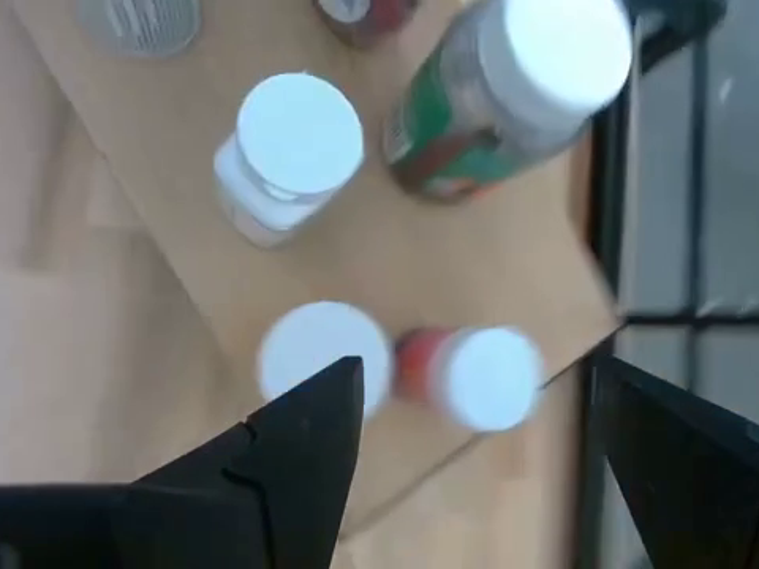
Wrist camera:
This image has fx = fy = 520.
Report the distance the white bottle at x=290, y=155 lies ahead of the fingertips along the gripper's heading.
7.0 cm.
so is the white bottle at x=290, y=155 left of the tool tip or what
yes
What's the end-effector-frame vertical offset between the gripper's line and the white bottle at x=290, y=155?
Estimate: 3.8 cm up.
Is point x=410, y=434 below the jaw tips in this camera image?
Yes.
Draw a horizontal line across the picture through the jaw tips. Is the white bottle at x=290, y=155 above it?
Yes.
